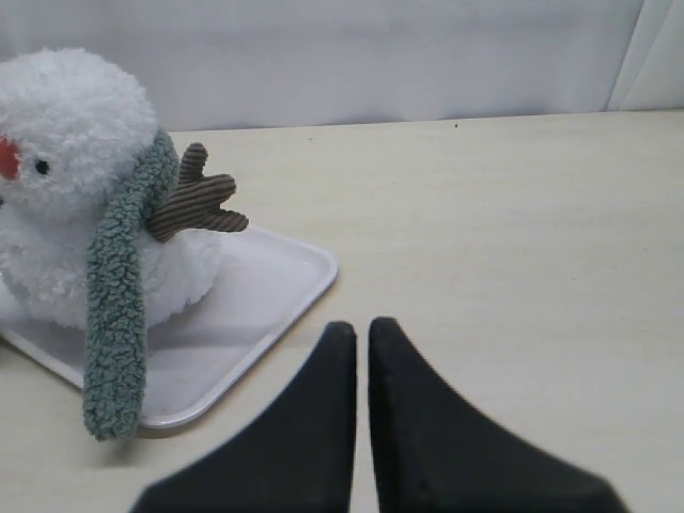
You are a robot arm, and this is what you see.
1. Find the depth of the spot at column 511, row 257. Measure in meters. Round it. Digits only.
0.44
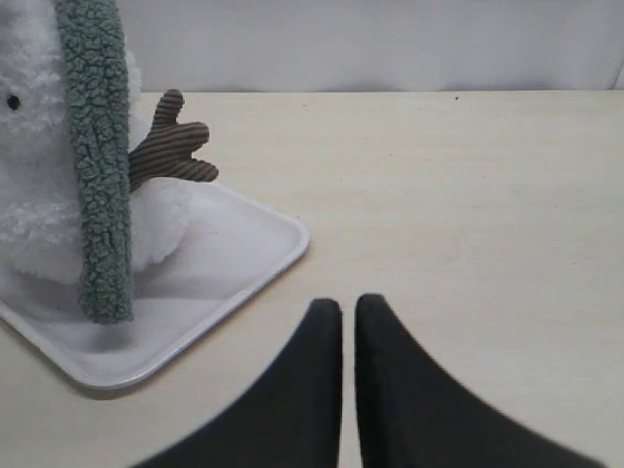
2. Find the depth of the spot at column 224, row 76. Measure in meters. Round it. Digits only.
0.67
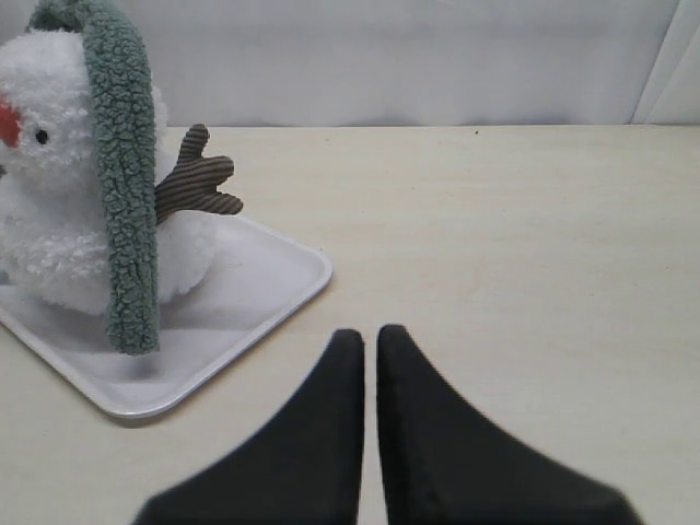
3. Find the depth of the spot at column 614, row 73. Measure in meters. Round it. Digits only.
0.64
